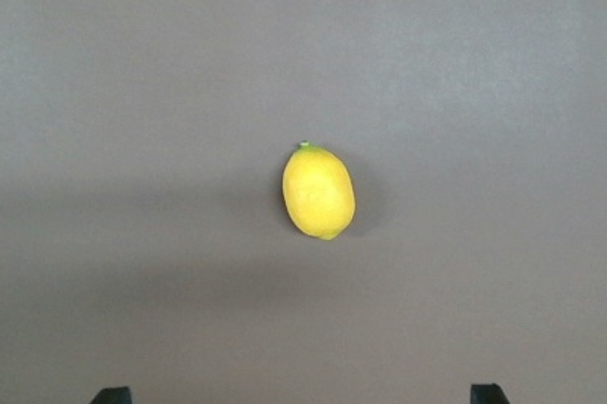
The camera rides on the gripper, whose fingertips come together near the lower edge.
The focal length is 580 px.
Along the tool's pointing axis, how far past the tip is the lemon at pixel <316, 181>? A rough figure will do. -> Around 35 cm forward.
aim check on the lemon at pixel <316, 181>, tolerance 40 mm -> yes
